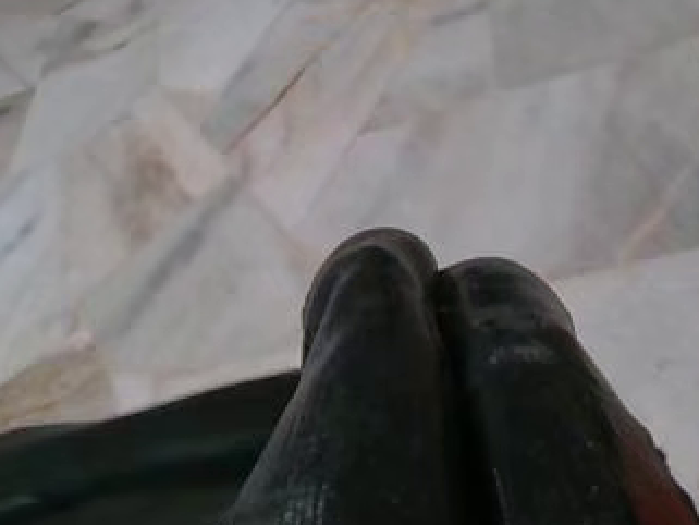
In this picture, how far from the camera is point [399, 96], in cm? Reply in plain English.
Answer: In camera coordinates, point [399, 96] has a depth of 131.5 cm.
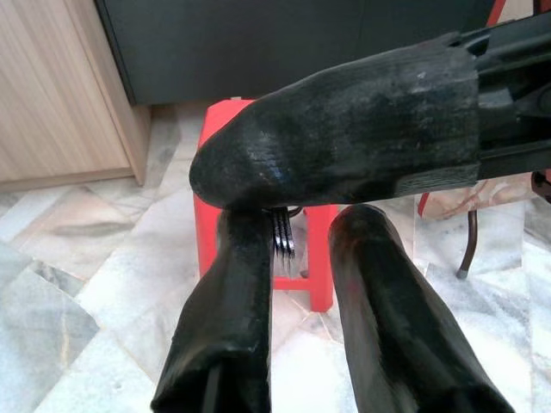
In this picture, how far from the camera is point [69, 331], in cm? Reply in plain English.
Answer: In camera coordinates, point [69, 331] has a depth of 88.0 cm.
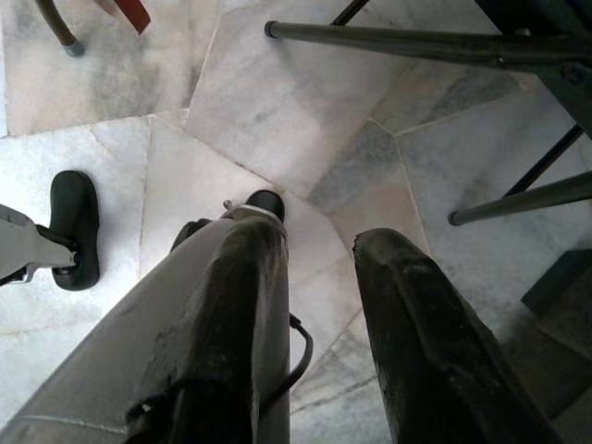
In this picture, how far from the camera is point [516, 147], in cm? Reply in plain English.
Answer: In camera coordinates, point [516, 147] has a depth of 63.4 cm.
